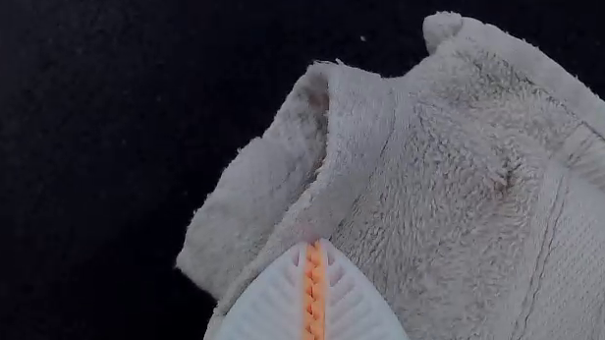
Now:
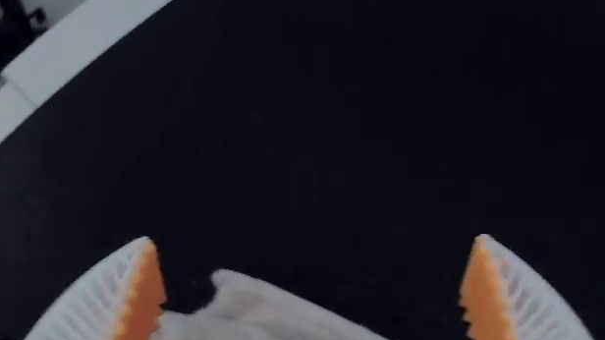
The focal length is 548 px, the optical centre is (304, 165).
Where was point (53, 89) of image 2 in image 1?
out of view
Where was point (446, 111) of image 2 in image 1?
out of view
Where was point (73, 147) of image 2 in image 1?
out of view
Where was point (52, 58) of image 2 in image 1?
out of view
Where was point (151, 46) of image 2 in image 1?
out of view
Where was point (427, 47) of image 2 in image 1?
out of view
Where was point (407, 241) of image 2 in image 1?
out of view
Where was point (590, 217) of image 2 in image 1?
out of view
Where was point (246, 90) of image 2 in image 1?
out of view
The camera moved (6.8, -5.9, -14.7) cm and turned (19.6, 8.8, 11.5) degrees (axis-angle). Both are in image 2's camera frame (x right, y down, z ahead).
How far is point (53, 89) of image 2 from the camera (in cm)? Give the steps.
In image 1: out of view, so can't triangulate
Estimated depth ≈ 58.3 cm
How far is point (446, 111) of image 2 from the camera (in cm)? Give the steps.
In image 1: out of view, so can't triangulate
Estimated depth ≈ 39.6 cm
